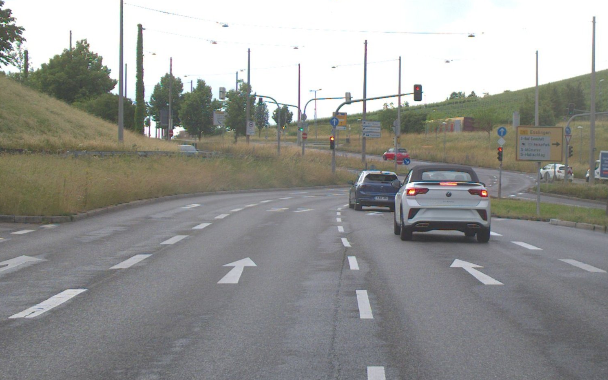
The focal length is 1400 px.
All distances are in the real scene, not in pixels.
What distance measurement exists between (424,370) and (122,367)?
214 centimetres

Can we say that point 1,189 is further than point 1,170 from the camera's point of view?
No

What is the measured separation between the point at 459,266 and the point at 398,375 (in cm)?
986

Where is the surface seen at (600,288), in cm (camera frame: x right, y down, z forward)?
(345, 114, 1623)

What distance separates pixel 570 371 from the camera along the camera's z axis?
970 centimetres

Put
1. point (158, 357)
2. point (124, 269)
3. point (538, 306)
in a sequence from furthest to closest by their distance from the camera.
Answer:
point (124, 269) → point (538, 306) → point (158, 357)

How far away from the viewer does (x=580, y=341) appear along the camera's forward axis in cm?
1141

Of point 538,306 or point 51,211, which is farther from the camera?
point 51,211

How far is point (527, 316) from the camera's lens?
43.6ft

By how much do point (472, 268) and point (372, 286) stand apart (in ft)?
10.5

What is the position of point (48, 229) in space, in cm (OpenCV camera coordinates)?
(-501, 77, 2750)

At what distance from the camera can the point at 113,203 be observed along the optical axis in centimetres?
3917

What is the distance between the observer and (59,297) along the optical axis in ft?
49.1

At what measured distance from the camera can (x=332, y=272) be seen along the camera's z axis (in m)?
18.2

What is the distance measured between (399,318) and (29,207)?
21.0m

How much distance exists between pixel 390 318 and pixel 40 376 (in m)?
4.39

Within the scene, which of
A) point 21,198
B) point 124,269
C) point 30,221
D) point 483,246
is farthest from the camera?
point 21,198

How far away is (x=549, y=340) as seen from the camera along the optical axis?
11446 mm

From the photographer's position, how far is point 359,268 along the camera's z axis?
62.3ft

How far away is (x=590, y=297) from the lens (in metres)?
15.0

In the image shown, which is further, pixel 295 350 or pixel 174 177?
pixel 174 177

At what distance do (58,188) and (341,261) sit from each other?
15225 millimetres

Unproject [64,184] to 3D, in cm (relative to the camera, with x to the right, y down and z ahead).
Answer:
(-588, -14, 3438)
